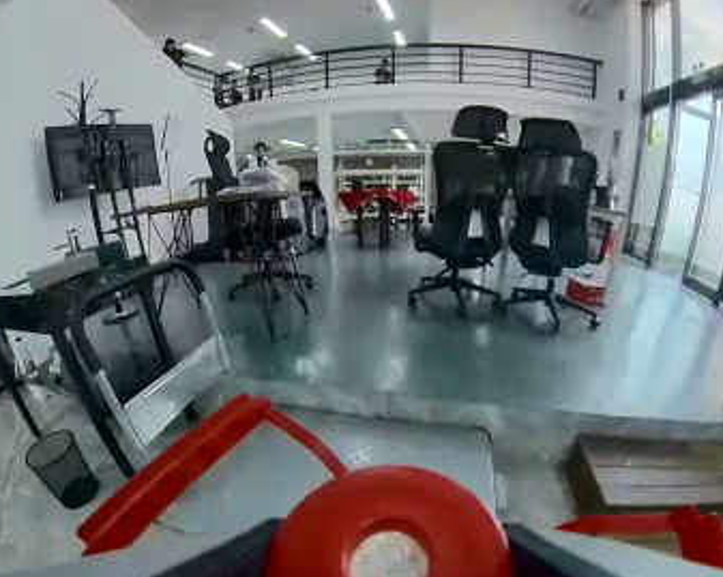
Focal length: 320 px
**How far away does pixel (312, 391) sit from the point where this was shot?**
Depth: 4.2ft.

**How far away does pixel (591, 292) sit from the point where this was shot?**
Depth: 7.4ft.

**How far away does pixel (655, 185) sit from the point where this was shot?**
Depth: 12.4ft.

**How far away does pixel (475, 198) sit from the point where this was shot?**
Depth: 6.0ft.

